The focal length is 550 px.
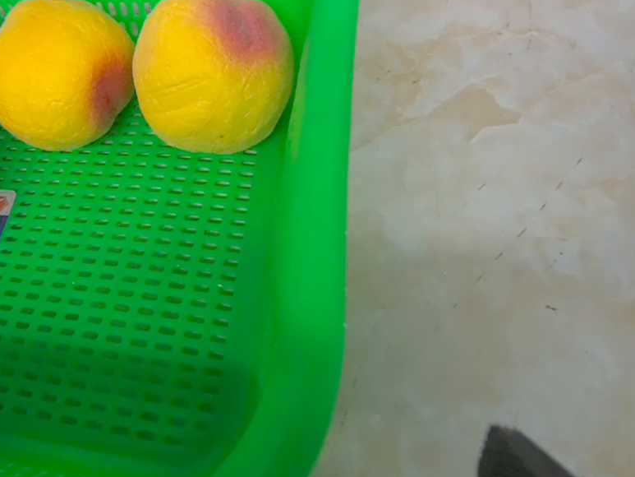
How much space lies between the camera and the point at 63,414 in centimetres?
23.6

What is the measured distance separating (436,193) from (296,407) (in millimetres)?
157

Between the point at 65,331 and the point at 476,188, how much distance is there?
20.5 cm

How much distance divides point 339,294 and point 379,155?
0.143m

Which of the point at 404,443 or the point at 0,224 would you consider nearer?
the point at 404,443

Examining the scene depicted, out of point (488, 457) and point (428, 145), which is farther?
point (428, 145)

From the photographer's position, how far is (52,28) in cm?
24.3

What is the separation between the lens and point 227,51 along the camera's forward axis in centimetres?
23.7

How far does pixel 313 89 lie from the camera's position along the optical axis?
0.197 meters

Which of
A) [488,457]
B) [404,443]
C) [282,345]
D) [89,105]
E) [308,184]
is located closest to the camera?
[488,457]

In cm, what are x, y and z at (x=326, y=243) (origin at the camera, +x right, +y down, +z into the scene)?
(0.1, 0.0, 17.0)

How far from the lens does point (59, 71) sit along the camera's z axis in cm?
24.4

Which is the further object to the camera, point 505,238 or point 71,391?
point 505,238

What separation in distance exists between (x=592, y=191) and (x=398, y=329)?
111mm

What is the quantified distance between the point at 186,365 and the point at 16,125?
0.139 metres

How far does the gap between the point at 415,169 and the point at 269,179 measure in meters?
0.073

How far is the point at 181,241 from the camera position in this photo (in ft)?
0.888

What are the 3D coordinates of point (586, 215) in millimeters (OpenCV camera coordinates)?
(117, -13, 275)

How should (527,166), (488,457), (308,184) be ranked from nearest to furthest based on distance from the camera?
(488,457) < (308,184) < (527,166)

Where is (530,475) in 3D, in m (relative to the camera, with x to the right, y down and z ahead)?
(0.030, 0.032, 0.095)

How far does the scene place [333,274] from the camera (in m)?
0.166

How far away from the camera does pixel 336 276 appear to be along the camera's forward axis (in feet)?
0.543

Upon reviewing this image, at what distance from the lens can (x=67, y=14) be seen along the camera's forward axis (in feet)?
0.815
